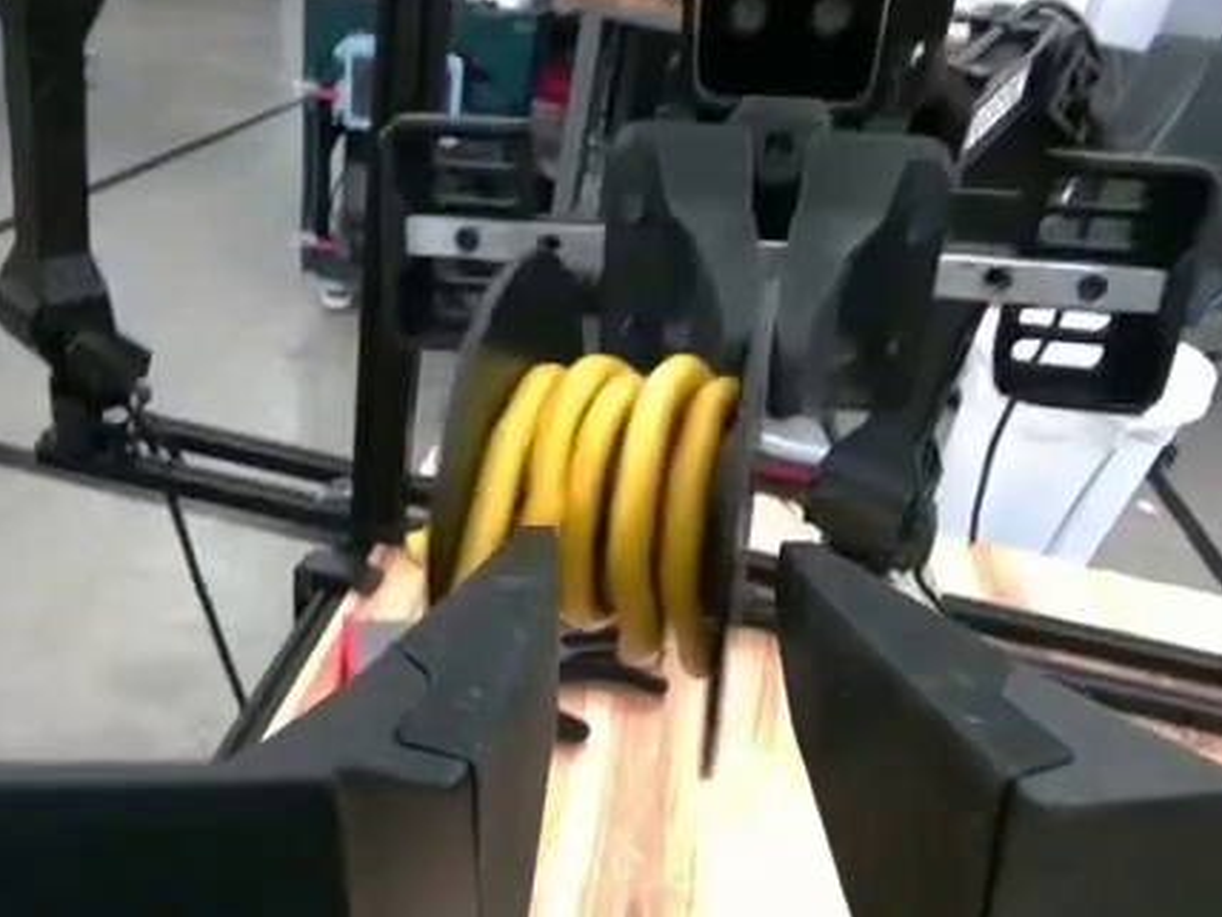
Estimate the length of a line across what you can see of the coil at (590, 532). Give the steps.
Real size ~ 3.4 cm
Opposite edges: (580, 627), (611, 358)
Apparent size = sqrt((611 - 580)**2 + (627 - 358)**2) = 271 px
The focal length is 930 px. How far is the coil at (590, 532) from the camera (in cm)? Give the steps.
Depth = focal length * real size / apparent size = 930 * 3.4 / 271 = 11.7 cm
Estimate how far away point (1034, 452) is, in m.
1.720
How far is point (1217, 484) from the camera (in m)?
2.659
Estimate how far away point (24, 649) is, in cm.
149.6
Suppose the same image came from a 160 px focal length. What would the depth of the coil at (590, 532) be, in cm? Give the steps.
Depth = focal length * real size / apparent size = 160 * 3.4 / 271 = 2.0 cm
